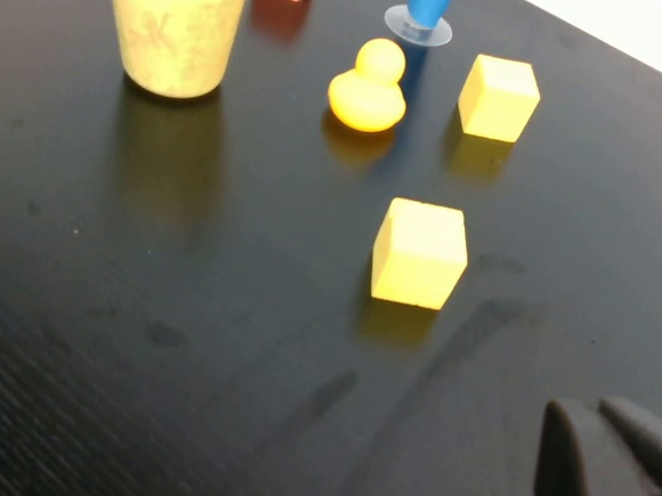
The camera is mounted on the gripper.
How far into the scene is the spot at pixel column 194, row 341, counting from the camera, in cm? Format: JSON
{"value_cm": 28.3}

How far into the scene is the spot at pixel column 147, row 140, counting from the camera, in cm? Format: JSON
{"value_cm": 36.1}

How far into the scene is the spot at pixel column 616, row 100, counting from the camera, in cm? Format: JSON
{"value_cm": 52.6}

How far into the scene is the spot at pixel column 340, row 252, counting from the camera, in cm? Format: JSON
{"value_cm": 34.1}

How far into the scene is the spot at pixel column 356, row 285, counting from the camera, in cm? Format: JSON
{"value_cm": 32.8}

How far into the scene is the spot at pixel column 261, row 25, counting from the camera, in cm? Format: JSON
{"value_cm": 47.6}

